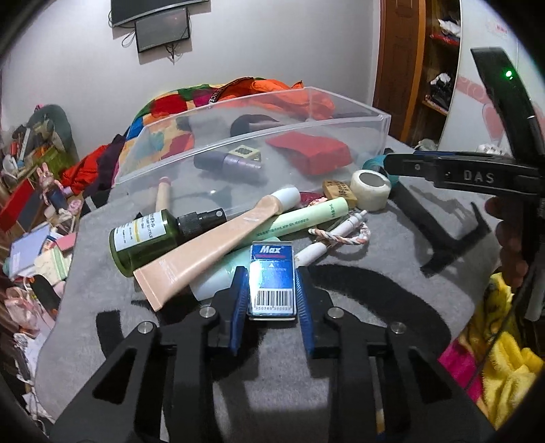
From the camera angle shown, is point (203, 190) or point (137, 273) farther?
point (203, 190)

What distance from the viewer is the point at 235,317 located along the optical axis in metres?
0.077

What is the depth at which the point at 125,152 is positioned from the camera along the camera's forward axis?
0.556m

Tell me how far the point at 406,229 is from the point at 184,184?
0.193 meters

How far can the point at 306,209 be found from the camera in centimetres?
16.2

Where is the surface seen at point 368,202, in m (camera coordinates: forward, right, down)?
(0.175, 0.086, -0.016)

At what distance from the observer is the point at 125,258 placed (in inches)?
4.64

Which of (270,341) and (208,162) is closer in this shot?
(270,341)

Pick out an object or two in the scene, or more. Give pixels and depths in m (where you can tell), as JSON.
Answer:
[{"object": "pale green tube", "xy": [307, 218], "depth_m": 0.158}, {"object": "red box", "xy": [313, 153], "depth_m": 0.177}, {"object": "green spray bottle", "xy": [143, 239], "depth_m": 0.124}, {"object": "clear plastic bin", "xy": [341, 126]}, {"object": "twisted rope", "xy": [341, 237]}, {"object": "peach tube", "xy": [211, 252], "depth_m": 0.129}]

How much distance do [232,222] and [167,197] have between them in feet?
0.188

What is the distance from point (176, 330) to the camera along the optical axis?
69mm

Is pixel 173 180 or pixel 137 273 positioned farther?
pixel 173 180

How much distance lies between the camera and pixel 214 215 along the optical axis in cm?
15.8

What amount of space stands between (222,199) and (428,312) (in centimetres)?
18.4

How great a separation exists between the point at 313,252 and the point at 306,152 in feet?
0.281

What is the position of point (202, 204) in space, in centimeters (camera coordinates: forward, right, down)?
(16.9, -6.0, -1.3)

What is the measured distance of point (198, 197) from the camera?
0.162 meters

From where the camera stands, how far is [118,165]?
0.541 meters
